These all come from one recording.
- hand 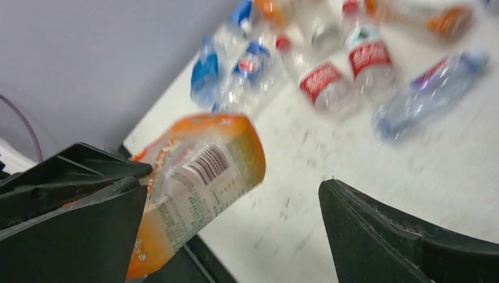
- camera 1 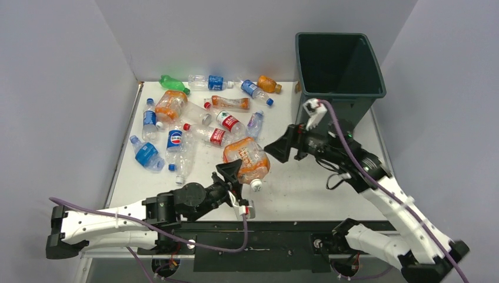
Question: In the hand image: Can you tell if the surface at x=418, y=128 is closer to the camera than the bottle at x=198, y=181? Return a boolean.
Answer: false

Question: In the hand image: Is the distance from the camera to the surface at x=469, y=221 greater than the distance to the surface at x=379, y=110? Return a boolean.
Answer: false

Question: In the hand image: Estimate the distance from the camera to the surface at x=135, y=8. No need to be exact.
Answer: roughly 706 mm

